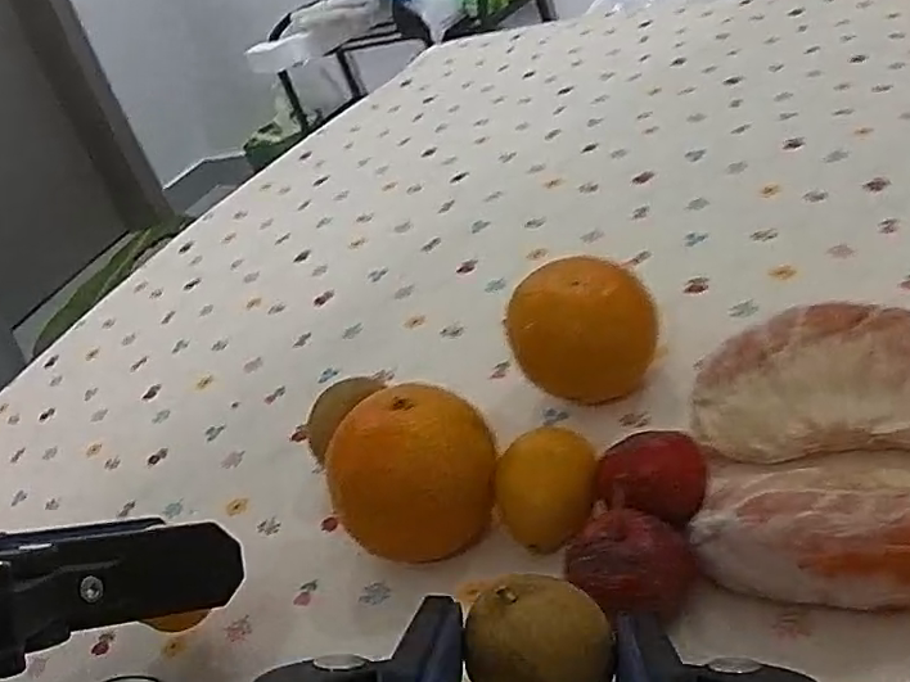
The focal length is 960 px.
Q: How wide does the hand have to open to take the small orange fruit near x=550, y=468? [metres] Round it. Digits only.
A: 0.02
Q: Give me the width of the big round orange near x=414, y=456, please. [metres] Round it. Digits only.
A: 0.04
Q: I need the actual distance from the small orange fruit near x=550, y=468 to the big round orange near x=414, y=456, not the on-screen one. [metres] Round it. Digits only.
A: 0.03
